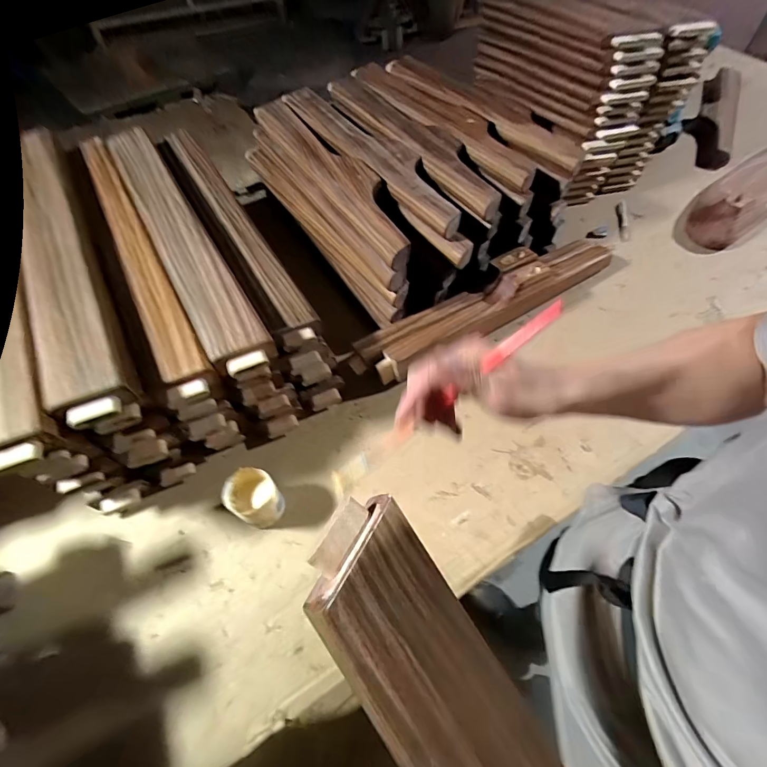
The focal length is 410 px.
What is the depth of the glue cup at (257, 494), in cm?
56.9
